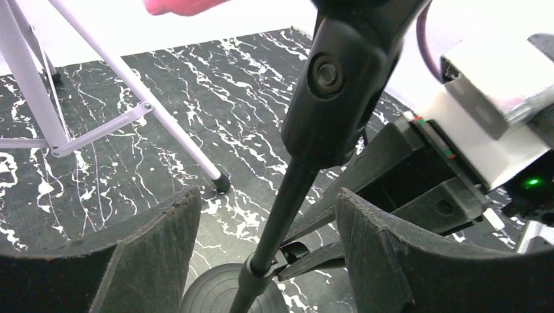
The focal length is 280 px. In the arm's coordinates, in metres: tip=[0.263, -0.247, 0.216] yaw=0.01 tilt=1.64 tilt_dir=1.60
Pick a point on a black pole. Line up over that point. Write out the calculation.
Black pole: at (300, 175)
Where the gripper would land: (225, 308)
Gap right in the image ≈ 0.004 m
Gap up in the image ≈ -0.022 m (as if seen from straight overhead; perspective puts the point's pixel above the landing spot)
Image right, in the arm's axes = (cos(yaw), sin(yaw)) = (cos(0.01), sin(0.01)) = (1.000, 0.010)
Image up, in the arm's axes = (-sin(yaw), cos(yaw)) = (-0.010, 1.000)
Move = gap right · image right + gap up · image up = 0.004 · (1.000, 0.010) + (-0.022) · (-0.010, 1.000) = (0.004, -0.022) m
Goal = tip + move = (0.263, -0.247) + (0.004, -0.022) = (0.267, -0.269) m
Length of the move = √(0.004² + (-0.022)²) = 0.022 m
Already lined up (within 0.02 m)? 0.022 ≥ 0.02, so no
